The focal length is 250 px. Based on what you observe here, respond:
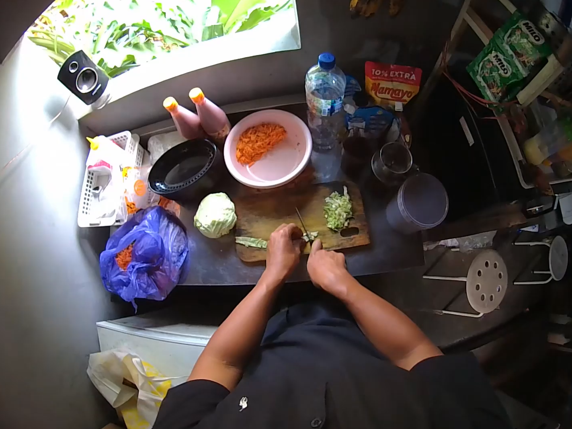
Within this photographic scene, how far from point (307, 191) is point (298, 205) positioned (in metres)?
0.051

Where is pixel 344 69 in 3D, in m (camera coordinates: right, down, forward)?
(0.164, -0.397, 0.578)

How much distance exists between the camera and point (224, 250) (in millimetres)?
657

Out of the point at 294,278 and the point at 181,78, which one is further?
the point at 294,278

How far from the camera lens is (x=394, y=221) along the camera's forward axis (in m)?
0.599

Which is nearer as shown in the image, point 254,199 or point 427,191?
point 427,191

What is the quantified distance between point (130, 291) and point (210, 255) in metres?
0.250

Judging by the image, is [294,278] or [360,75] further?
[294,278]

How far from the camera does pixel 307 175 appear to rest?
67.9 centimetres

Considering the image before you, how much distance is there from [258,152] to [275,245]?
11.44 inches

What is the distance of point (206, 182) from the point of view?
2.163 feet

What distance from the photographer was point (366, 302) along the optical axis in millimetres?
422

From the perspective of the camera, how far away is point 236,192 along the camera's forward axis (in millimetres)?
701

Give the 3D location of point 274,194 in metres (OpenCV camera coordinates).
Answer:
(-0.030, -0.054, 0.664)

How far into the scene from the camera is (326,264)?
51.4cm

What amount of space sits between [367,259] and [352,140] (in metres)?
0.308

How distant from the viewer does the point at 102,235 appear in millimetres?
692

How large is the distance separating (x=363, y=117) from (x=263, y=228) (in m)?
0.381

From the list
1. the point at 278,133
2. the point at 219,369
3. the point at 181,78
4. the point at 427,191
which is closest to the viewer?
the point at 219,369

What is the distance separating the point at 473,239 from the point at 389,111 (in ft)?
2.537

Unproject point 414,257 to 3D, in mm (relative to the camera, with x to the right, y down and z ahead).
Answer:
(356, 119, 606)

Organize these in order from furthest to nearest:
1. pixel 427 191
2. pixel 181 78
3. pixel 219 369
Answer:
1. pixel 181 78
2. pixel 427 191
3. pixel 219 369

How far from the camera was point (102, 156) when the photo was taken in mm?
591
